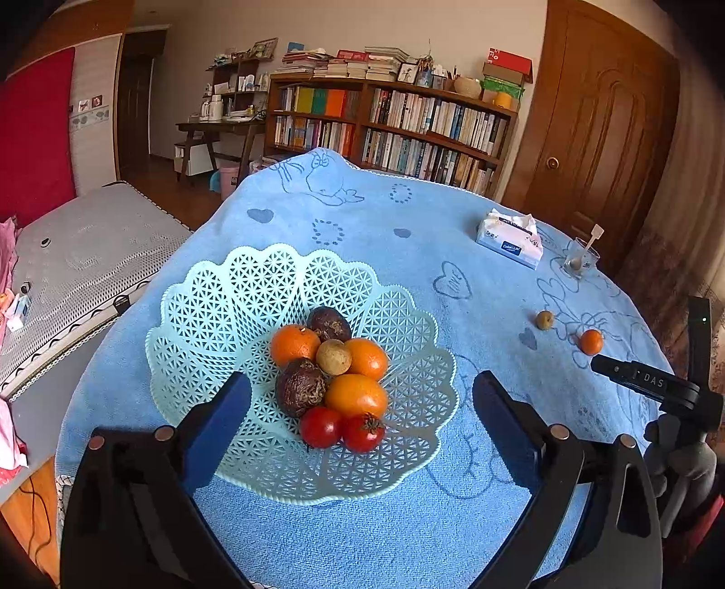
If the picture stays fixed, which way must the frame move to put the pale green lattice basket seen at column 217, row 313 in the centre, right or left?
left
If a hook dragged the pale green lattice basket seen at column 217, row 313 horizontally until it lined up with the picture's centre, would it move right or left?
right
